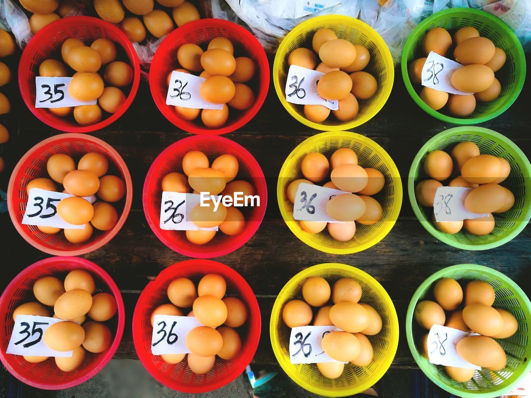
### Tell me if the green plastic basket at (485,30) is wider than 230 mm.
No.

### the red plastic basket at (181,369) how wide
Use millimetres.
About 182 mm.

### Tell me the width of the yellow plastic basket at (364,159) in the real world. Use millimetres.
About 174 mm.

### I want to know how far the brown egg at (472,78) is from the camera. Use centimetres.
About 62.0 cm.

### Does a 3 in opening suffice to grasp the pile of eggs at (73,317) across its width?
No.

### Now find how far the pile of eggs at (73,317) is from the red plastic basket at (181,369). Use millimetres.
About 163 mm.

